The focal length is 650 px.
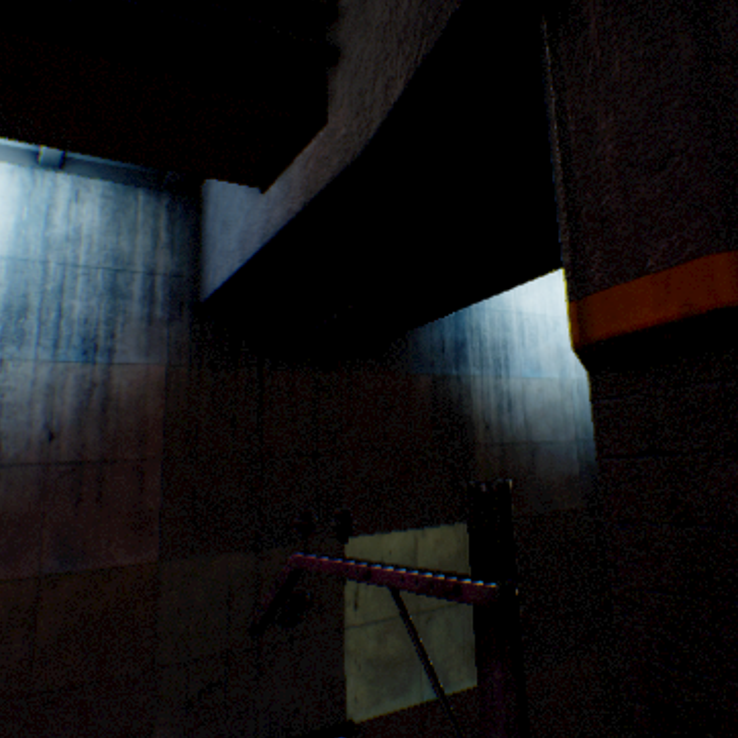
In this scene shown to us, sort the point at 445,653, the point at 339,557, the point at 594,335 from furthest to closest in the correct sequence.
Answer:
the point at 445,653 → the point at 594,335 → the point at 339,557

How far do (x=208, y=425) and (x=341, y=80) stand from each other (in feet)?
21.4

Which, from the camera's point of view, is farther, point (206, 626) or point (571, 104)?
point (206, 626)

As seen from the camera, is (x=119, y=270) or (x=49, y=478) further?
(x=119, y=270)

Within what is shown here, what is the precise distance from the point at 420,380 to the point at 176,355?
15.4 feet

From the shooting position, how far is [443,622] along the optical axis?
12.8m

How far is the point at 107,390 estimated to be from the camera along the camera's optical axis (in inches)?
429

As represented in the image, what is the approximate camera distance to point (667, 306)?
364 centimetres

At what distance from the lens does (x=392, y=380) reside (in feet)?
43.1

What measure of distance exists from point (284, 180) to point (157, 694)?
25.2ft

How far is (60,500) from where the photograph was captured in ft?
34.2

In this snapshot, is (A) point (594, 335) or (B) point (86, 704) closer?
(A) point (594, 335)

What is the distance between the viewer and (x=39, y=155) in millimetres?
10994

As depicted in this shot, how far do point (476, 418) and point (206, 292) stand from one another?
606 centimetres

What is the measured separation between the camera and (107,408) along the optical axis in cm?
1086

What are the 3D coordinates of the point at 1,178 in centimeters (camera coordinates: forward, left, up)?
(1068, 543, 293)

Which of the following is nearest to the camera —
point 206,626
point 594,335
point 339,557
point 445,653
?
point 339,557

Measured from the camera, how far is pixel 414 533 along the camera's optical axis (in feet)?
42.1

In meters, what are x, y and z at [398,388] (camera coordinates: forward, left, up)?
(13.17, -0.67, -0.35)

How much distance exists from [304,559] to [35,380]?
25.4 ft

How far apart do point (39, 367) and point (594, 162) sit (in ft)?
29.6

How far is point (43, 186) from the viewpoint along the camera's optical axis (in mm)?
10917

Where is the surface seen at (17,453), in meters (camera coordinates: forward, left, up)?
(10.28, 4.82, -1.12)
